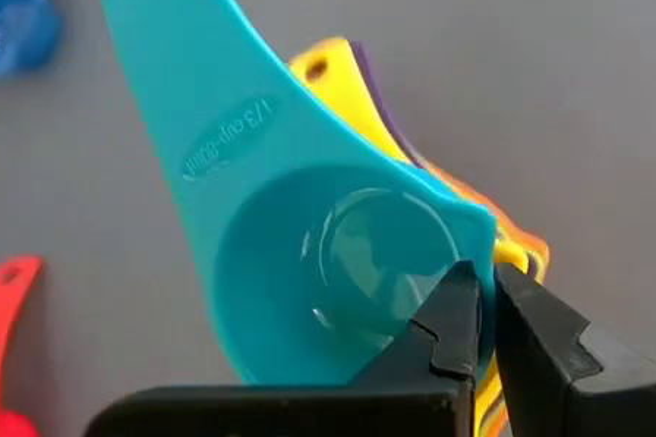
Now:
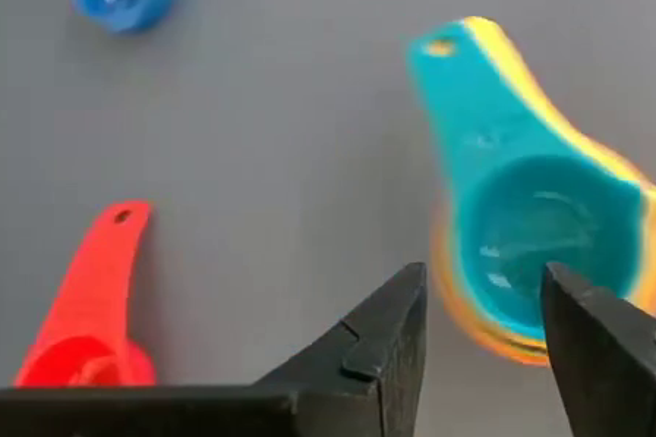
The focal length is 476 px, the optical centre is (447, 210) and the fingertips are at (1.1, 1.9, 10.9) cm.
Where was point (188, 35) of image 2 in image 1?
[72, 75]
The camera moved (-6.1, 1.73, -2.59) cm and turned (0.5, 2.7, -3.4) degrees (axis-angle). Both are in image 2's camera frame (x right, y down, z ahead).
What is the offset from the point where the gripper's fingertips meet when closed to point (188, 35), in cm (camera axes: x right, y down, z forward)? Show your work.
Match in image 1: (72, 75)
Lens distortion: small
With the camera's turn undone = (72, 75) rotated by (-0.5, -2.7, 3.4) degrees = (44, 51)
Parallax in x = 44 - 188 = -144 px
Pixels from centre = 44 - 447 = -403 px
Depth = (focal length * move right - pixels from centre * move ahead) / parallax = (476 * (-6.1) - (-403) * (-2.59)) / (-144) = (-2903.6 - 1043.77) / (-144) = -3947.37 / (-144) = 27.4 cm
Right of the camera: about -15.1 cm
Down from the camera: about -10.2 cm
Offset = (right, down, depth) - fingertips = (-15.1, -10.2, 27.4) - (1.1, 1.9, 10.9) = (-16.2, -12.1, 16.5) cm
If I closed now, would that point be between the fingertips? no
